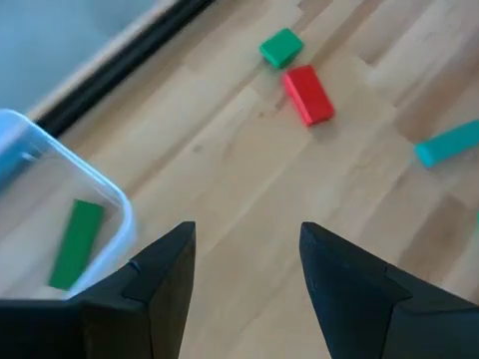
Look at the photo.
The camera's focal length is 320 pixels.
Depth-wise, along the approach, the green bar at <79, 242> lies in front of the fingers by 15.0 centimeters.
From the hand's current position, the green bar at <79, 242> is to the left.
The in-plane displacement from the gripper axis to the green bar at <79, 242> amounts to 13.7 centimeters left and 9.0 centimeters down.
